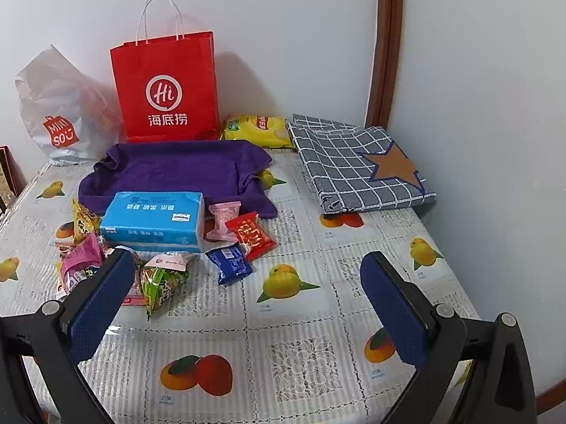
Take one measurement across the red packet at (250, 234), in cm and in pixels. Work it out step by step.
Physical size: about 7.2 cm
Edge pixels: (239, 215), (263, 254)
Apparent size = sqrt((263 - 239)^2 + (254 - 215)^2) = 46 px
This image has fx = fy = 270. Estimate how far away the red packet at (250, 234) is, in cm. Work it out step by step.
Distance = focal length * physical size / apparent size = 270 * 7.2 / 46 = 42.3 cm
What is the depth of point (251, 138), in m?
0.630
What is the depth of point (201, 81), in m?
0.534
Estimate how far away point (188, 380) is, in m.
0.231
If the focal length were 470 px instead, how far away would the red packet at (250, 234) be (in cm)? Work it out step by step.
Distance = focal length * physical size / apparent size = 470 * 7.2 / 46 = 73.6 cm
